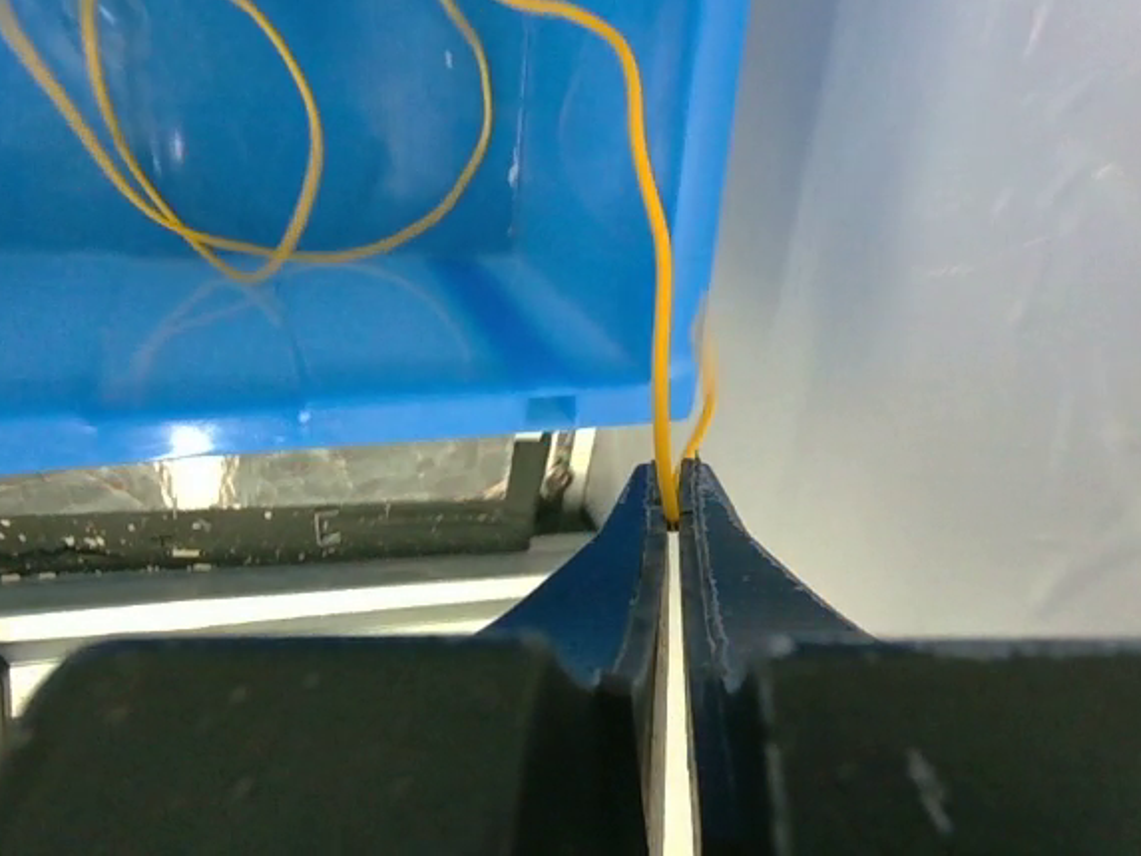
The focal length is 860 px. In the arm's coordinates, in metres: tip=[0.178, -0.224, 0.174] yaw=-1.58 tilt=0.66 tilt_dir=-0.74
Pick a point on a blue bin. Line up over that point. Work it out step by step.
Blue bin: pixel (56, 347)
Where the gripper would land: (522, 330)
Offset right in the picture ~ -0.098 m
Offset up in the picture ~ 0.011 m
Picture right, in the arm's axes = (cos(yaw), sin(yaw)) = (cos(-1.58), sin(-1.58)) = (-0.009, -1.000)
Picture up, in the arm's axes = (-sin(yaw), cos(yaw)) = (1.000, -0.009)
Move = offset right * picture right + offset up * picture up = -0.098 * (-0.009, -1.000) + 0.011 * (1.000, -0.009) = (0.012, 0.098) m
New position = tip + move = (0.178, -0.224) + (0.012, 0.098) = (0.190, -0.126) m
Length of the move = sqrt(0.012**2 + 0.098**2) = 0.099 m
Already lined up (within 0.02 m)? 0.099 >= 0.02, so no
